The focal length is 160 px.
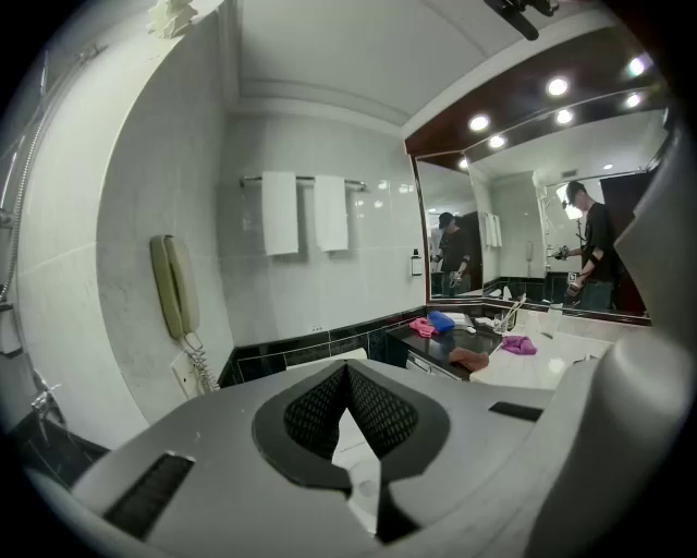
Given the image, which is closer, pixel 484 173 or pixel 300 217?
pixel 300 217

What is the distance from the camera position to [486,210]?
33.82 inches

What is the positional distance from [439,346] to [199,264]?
103.3cm

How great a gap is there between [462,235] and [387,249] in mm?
551

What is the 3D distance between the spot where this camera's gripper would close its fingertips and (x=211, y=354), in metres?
0.563

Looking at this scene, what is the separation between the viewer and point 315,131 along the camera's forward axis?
71.8cm

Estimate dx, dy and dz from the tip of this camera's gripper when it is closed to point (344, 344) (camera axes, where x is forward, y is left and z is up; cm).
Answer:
(73.4, 1.0, -31.3)

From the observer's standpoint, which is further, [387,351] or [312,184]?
[387,351]

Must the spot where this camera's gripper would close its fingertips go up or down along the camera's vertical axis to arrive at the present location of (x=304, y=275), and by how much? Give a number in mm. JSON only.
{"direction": "up", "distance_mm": 60}

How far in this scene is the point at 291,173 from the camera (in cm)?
62.0

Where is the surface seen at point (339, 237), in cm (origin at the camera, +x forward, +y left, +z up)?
(70.1, 2.6, 17.2)

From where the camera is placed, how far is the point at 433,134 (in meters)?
0.787

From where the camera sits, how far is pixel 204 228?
0.468 m

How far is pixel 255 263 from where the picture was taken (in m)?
0.663

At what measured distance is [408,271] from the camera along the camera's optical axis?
989 mm

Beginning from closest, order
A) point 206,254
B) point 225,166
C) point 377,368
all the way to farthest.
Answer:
point 377,368, point 206,254, point 225,166

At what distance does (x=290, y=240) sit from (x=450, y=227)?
0.999m

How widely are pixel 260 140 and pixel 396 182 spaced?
2.653ft

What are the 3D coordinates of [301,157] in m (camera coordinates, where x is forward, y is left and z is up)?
(0.704, 0.219, 0.596)

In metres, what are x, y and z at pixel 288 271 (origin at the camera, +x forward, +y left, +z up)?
(0.720, 0.257, 0.021)

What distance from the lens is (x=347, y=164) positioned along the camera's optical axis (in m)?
0.802

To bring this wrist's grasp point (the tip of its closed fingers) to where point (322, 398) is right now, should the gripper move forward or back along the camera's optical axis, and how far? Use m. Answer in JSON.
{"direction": "back", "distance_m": 0.032}

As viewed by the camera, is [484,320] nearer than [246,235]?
No

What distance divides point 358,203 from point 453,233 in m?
0.672

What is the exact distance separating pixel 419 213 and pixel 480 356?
90.4 cm

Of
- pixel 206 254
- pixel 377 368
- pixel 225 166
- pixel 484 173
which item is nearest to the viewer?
pixel 377 368

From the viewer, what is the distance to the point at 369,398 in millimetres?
78
